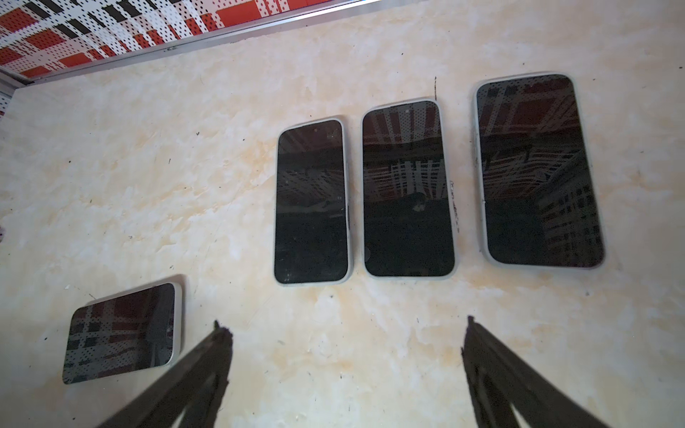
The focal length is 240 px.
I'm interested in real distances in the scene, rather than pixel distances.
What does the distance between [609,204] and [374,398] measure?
217 millimetres

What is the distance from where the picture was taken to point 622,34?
0.662 ft

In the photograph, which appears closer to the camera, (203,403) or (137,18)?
(203,403)

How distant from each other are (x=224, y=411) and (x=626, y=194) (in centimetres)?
35.3

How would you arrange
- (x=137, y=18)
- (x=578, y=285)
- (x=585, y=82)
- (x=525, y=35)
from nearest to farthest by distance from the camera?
1. (x=578, y=285)
2. (x=585, y=82)
3. (x=525, y=35)
4. (x=137, y=18)

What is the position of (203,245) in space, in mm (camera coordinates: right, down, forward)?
(-152, 36, 254)

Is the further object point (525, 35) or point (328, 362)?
point (525, 35)

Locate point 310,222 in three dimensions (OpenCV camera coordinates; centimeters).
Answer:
(-3.3, 1.2, 21.9)

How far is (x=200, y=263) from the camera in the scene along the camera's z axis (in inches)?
9.82

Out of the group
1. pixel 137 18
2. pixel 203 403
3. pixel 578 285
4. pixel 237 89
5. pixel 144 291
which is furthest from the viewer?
pixel 137 18

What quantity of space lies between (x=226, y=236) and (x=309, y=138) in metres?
0.128

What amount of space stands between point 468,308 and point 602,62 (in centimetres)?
22.3

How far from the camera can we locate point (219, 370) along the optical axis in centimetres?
8.7

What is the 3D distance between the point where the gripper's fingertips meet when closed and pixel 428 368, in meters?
0.117

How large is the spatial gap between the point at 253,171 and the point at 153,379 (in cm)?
21.2

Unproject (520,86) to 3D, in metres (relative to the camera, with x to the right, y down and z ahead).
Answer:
(0.145, -0.096, 0.201)

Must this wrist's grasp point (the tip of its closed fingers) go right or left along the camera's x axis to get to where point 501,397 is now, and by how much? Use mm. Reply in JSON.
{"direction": "right", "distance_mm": 52}

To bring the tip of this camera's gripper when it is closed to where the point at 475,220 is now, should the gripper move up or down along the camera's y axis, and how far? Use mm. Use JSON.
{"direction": "up", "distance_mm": 41}

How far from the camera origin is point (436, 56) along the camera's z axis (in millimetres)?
242

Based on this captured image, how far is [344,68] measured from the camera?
0.878ft

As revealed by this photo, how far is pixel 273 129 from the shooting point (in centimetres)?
27.1

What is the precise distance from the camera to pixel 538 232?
0.561ft

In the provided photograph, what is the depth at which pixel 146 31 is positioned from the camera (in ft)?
1.307

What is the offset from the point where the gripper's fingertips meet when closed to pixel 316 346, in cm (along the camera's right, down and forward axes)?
(-2.4, 5.7, 10.5)

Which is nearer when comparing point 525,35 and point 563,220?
point 563,220

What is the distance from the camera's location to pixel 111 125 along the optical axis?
0.349 meters

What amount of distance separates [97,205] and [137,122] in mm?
116
